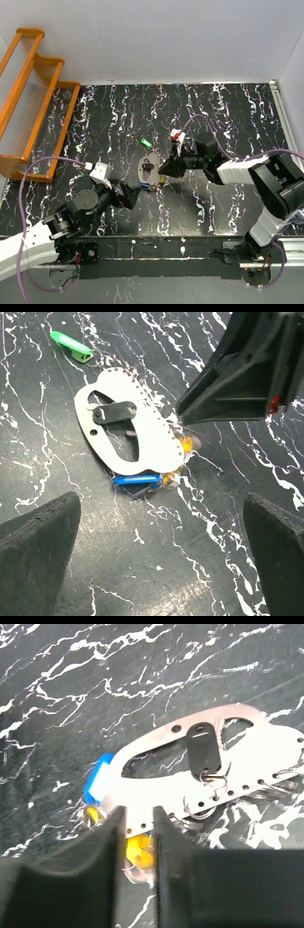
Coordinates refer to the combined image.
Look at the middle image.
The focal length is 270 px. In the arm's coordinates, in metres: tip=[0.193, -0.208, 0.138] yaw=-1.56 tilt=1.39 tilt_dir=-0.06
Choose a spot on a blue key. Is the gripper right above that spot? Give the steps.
Blue key: pixel (137, 480)
Going straight down, the gripper lands at: (112, 546)
Gap right in the picture ~ 0.016 m
Gap up in the picture ~ 0.061 m
Picture right, in the arm's axes = (cos(yaw), sin(yaw)) = (cos(-1.56), sin(-1.56)) = (0.011, -1.000)
Picture up, in the arm's axes = (-sin(yaw), cos(yaw)) = (1.000, 0.011)
Move = gap right * picture right + gap up * picture up = 0.016 * (0.011, -1.000) + 0.061 * (1.000, 0.011) = (0.061, -0.015) m
Goal = tip + move = (0.193, -0.208) + (0.061, -0.015) = (0.254, -0.223) m
Length of the move = sqrt(0.061**2 + (-0.015)**2) = 0.063 m
Lined up (within 0.02 m)? 0.063 >= 0.02, so no
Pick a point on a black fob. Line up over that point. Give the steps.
Black fob: pixel (114, 412)
Going straight down, the gripper lands at: (112, 546)
Gap right in the picture ~ -0.015 m
Gap up in the picture ~ 0.138 m
Picture right, in the arm's axes = (cos(yaw), sin(yaw)) = (cos(-1.56), sin(-1.56)) = (0.011, -1.000)
Picture up, in the arm's axes = (-sin(yaw), cos(yaw)) = (1.000, 0.011)
Move = gap right * picture right + gap up * picture up = -0.015 * (0.011, -1.000) + 0.138 * (1.000, 0.011) = (0.138, 0.017) m
Goal = tip + move = (0.193, -0.208) + (0.138, 0.017) = (0.331, -0.191) m
Length of the move = sqrt(0.138**2 + 0.017**2) = 0.139 m
Lined up already (within 0.02 m)? 0.139 >= 0.02, so no
